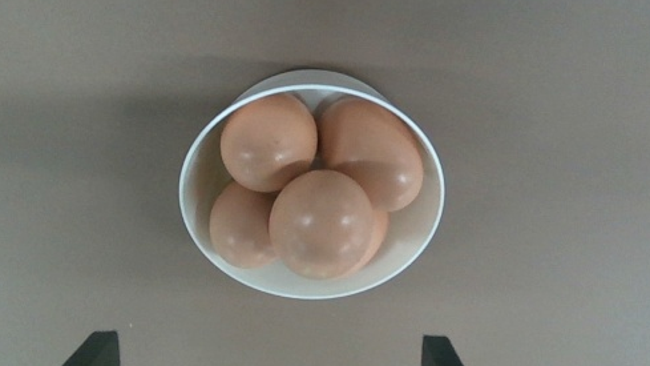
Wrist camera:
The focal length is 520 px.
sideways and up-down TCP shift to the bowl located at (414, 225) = right 6.3 cm, then up 1.8 cm
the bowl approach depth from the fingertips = 9.0 cm
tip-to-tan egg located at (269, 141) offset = left 0.5 cm, then up 6.1 cm, then forward 5.6 cm
